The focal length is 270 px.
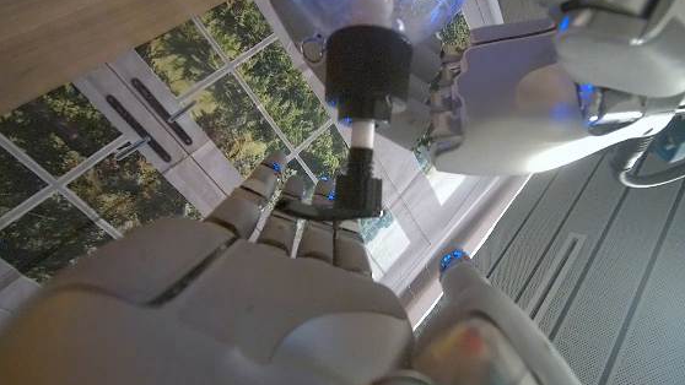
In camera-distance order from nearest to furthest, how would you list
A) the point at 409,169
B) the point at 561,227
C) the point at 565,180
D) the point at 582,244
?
the point at 409,169 < the point at 582,244 < the point at 561,227 < the point at 565,180

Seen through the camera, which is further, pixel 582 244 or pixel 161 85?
pixel 582 244

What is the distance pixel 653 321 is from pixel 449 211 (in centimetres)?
101.5

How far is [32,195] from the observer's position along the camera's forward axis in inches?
17.65

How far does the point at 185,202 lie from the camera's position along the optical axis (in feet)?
1.766

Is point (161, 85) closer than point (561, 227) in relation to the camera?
Yes

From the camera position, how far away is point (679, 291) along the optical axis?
3.458ft

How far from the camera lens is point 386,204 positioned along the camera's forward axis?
2.419 feet

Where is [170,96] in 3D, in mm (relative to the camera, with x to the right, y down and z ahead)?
(-307, -159, 512)

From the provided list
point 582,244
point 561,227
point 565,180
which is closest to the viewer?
point 582,244

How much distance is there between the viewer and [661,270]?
3.712 feet

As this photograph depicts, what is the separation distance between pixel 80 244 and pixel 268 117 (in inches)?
14.76

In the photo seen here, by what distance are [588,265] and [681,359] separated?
1.437 ft

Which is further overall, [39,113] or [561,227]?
[561,227]

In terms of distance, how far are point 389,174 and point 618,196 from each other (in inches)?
62.55

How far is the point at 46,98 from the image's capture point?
0.444 metres

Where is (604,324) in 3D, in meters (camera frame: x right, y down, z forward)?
(1.111, 0.517, 1.099)

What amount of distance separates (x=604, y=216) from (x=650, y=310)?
0.519 metres

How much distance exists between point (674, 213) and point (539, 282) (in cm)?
70.3

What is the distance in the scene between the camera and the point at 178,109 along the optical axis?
0.519m

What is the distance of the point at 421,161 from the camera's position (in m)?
0.778

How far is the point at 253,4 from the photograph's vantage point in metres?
0.563

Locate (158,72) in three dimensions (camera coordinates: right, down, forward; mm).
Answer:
(-319, -193, 502)
